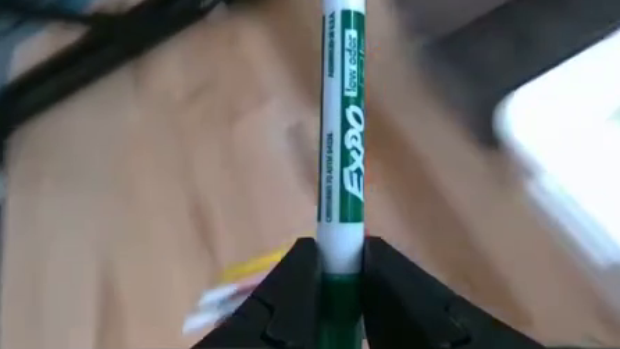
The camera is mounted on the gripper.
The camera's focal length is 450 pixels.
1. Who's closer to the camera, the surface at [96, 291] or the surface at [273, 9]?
Pretty sure it's the surface at [96, 291].
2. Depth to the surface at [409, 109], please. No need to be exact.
Roughly 0.37 m.
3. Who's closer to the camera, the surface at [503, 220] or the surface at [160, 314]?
Closer: the surface at [503, 220]
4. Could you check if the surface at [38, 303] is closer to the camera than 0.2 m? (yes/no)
no
